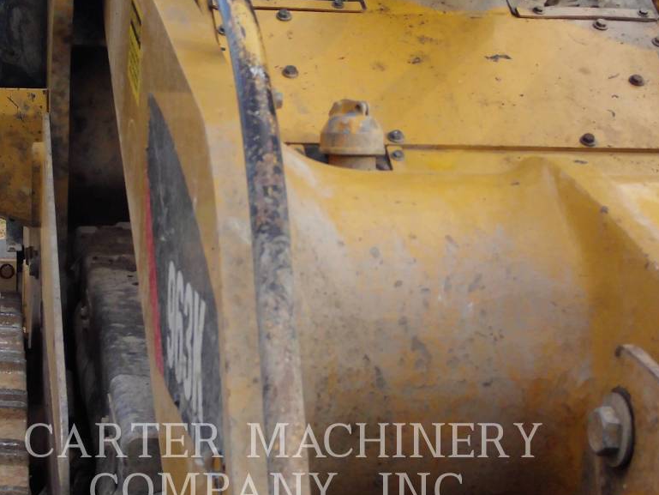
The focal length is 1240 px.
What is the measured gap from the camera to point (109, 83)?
3.35 m

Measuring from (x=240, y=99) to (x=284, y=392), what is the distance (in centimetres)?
33

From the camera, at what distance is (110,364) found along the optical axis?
2575 millimetres

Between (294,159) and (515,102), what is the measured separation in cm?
78

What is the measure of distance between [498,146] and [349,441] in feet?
2.87

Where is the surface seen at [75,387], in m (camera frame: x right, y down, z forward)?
(-0.61, 0.34, 2.99)

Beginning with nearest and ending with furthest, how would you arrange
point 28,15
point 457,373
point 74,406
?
1. point 457,373
2. point 74,406
3. point 28,15

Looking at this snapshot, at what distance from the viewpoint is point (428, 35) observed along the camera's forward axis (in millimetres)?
2440

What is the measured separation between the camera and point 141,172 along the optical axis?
201 cm

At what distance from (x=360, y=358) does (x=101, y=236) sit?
1.90m

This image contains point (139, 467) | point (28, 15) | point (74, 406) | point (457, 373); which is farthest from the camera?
point (28, 15)

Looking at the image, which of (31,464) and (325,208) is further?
(31,464)

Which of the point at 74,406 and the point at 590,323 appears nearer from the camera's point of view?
the point at 590,323

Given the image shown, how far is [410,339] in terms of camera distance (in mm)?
1564

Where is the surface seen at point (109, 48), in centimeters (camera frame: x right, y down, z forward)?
(-46, -41, 254)

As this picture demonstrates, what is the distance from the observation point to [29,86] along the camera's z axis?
3532mm

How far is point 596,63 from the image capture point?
98.2 inches

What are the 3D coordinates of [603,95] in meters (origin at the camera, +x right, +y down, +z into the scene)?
(0.53, -0.29, 2.44)

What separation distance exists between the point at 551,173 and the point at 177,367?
58cm

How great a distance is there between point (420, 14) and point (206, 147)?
105 centimetres

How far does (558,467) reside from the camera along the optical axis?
1624 mm

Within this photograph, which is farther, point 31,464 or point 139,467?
point 31,464

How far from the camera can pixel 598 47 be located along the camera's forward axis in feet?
8.30
